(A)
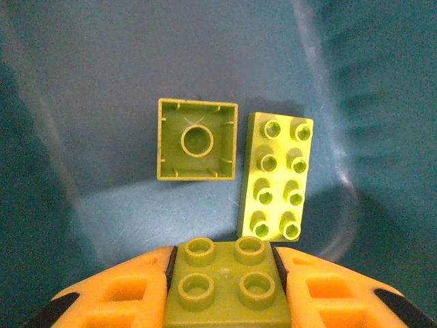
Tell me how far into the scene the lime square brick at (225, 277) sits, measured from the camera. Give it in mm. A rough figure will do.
78
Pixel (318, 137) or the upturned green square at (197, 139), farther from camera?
pixel (318, 137)
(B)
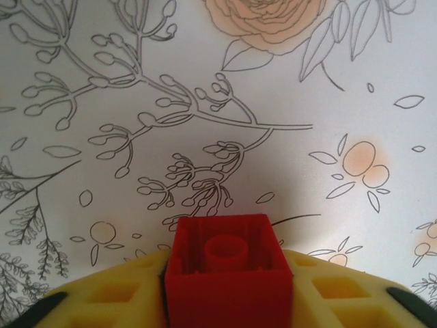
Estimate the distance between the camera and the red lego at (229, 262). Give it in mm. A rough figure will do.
72
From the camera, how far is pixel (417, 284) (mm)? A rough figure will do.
110
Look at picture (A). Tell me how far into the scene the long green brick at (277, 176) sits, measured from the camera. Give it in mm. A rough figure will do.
129
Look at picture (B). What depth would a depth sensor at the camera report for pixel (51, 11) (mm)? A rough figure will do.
74
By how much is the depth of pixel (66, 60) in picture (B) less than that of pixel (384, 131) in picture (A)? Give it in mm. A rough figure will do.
39
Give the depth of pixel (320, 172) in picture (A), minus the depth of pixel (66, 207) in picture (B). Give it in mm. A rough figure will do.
54
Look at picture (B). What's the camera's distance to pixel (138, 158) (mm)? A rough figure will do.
87
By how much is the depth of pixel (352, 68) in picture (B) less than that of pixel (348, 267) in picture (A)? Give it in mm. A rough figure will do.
55
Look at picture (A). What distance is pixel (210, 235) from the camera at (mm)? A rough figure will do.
135
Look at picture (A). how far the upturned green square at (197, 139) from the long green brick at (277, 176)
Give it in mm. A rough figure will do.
43
